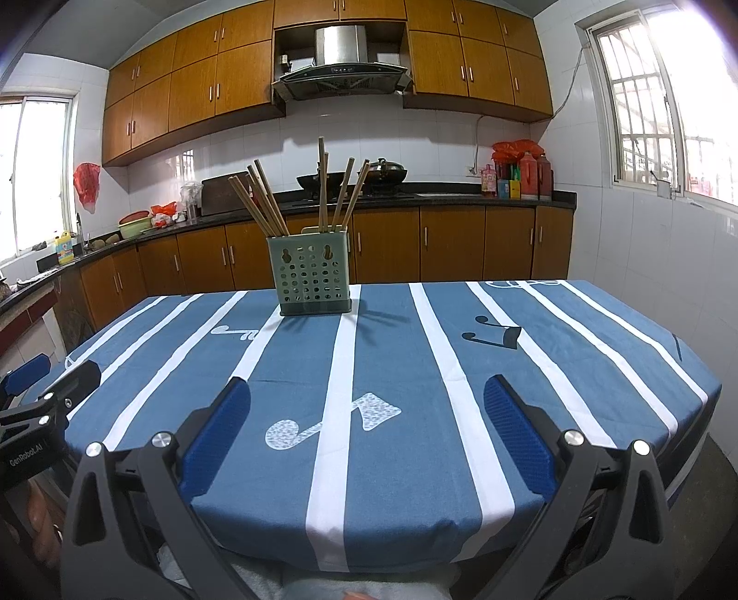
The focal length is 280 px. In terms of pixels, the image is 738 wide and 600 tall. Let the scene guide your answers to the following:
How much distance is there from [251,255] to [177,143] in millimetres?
1383

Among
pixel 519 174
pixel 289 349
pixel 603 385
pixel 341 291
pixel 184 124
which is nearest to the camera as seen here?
pixel 603 385

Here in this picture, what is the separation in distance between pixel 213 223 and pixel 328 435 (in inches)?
65.16

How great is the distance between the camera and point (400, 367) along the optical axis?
13.66 inches

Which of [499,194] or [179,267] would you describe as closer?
[179,267]

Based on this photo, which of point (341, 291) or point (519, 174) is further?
point (519, 174)

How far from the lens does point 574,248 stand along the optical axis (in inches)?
64.90

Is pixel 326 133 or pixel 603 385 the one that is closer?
pixel 603 385

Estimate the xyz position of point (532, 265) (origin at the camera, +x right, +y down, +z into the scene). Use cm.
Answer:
(114.2, -24.8, 172.1)

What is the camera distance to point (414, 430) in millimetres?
249

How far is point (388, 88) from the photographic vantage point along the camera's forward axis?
5.366 ft

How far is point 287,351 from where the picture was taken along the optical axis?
1.286 ft

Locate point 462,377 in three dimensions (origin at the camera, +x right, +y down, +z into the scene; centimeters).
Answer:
(11.2, 9.1, 31.7)

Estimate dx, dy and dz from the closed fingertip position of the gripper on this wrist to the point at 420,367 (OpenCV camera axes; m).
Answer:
(0.065, 0.046, 0.216)

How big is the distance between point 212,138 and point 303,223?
1.28 m

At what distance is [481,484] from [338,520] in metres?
0.12

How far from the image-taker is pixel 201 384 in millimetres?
314

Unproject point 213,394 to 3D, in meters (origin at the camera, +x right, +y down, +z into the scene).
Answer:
(-0.189, 0.114, 0.298)

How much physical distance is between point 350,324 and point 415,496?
0.31 meters

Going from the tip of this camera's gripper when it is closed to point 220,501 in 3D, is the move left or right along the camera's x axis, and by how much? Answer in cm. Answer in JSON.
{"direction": "left", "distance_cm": 12.3}

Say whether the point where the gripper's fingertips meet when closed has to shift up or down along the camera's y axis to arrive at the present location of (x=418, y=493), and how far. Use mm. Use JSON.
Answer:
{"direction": "down", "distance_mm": 114}

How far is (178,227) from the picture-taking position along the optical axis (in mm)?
1545

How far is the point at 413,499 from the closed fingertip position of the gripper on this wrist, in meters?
0.13

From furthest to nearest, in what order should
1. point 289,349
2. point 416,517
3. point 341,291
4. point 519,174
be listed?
point 519,174
point 341,291
point 289,349
point 416,517

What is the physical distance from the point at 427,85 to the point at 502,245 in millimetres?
1178

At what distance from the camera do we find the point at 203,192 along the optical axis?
1875 mm

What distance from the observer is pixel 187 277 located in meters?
1.60
